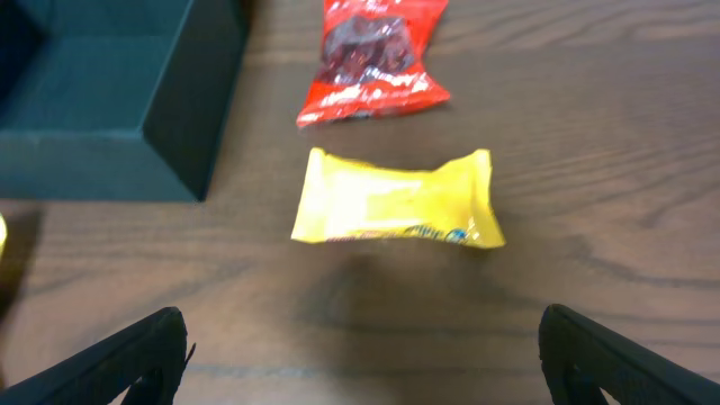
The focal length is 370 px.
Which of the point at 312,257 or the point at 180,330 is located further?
the point at 312,257

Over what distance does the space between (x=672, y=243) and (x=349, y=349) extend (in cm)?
21.8

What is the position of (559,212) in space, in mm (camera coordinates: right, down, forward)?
(138, 8, 247)

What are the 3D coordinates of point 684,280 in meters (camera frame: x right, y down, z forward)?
(0.202, 0.049, 0.223)

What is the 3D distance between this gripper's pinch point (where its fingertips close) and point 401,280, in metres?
0.137

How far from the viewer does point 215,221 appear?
250 mm

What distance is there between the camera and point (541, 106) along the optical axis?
0.956 feet

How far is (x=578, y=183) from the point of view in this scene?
10.13 inches

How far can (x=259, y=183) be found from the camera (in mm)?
263

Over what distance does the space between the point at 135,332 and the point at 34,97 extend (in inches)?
13.45

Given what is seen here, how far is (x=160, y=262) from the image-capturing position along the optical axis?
236mm

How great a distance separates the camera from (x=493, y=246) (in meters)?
0.222

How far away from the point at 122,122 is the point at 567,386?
0.334m

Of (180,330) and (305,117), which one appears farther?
(305,117)

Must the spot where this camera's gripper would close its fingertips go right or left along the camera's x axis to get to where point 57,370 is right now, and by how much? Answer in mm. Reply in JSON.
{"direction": "left", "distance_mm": 54}

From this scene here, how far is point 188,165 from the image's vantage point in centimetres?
23.9

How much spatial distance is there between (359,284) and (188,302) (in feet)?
0.348

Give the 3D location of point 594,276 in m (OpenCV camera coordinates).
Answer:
(0.148, 0.047, 0.226)

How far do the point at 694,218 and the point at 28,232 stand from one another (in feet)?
1.484

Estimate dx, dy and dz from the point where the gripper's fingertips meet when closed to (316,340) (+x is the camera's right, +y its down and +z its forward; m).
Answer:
(-0.023, 0.046, 0.117)

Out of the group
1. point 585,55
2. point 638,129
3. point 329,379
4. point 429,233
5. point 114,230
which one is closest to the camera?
point 329,379

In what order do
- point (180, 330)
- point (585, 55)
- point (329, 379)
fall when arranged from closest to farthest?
point (180, 330) → point (329, 379) → point (585, 55)

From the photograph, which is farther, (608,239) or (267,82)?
(267,82)

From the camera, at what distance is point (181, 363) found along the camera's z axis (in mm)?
97

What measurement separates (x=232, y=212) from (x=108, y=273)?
0.282 feet

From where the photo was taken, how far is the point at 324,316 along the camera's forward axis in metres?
0.218

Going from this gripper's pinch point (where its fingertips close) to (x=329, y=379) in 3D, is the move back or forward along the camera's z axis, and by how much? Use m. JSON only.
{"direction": "forward", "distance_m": 0.107}
